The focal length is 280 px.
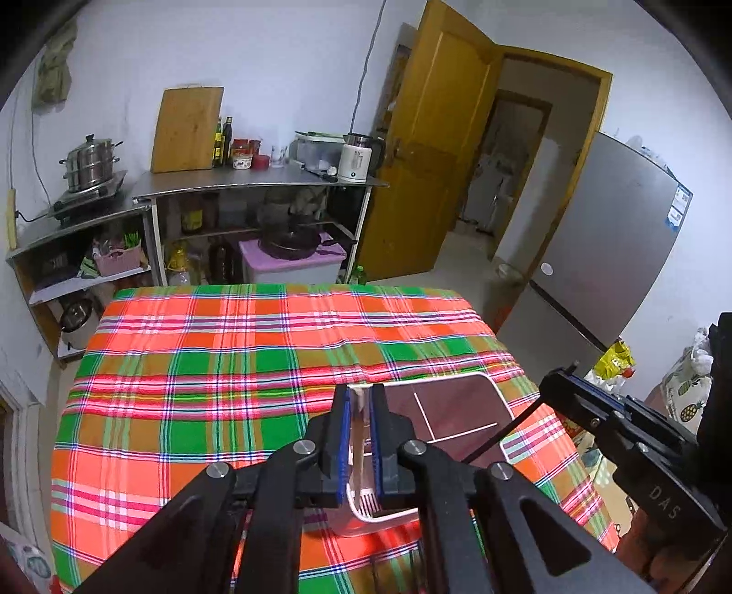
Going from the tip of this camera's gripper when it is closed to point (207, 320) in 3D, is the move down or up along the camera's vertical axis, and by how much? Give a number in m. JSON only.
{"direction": "up", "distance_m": 0.033}

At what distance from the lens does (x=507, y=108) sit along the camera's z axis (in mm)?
2298

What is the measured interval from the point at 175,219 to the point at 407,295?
1.21 metres

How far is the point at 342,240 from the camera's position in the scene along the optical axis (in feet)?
5.13

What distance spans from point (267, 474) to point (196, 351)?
0.34m

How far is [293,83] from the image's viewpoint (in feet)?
3.46

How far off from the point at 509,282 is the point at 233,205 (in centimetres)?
254.5

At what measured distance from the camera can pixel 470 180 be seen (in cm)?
303.7

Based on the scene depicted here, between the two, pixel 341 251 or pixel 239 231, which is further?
pixel 341 251

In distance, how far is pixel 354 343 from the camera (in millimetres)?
422

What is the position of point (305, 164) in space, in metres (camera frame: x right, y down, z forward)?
(-0.302, -0.819, 1.299)

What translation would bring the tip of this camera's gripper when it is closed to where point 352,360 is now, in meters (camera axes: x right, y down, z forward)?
(-0.013, 0.022, 0.260)

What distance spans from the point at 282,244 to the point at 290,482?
138.4cm

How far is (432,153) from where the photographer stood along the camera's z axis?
1.46 meters

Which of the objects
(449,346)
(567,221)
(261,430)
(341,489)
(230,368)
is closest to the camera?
(341,489)

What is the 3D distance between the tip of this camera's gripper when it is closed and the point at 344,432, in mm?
43

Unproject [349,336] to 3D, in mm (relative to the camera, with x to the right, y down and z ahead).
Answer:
(-21, 27, 436)

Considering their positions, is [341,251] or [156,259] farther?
[341,251]

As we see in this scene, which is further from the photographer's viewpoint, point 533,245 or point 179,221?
point 533,245

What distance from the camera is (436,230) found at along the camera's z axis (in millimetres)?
1984

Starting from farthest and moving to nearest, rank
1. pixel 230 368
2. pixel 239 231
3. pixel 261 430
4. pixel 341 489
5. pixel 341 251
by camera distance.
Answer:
pixel 341 251 → pixel 239 231 → pixel 230 368 → pixel 261 430 → pixel 341 489

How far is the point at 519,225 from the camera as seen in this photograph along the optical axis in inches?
100.47

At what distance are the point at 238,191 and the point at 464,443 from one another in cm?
147.9

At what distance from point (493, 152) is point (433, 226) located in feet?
7.17

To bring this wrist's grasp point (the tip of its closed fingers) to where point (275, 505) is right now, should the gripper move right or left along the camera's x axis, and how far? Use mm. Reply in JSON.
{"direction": "left", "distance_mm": 20}

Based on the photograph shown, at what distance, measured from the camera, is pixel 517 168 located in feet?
9.33

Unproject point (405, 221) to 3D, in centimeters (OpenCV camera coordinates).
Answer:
(27.4, -63.1, 171.7)
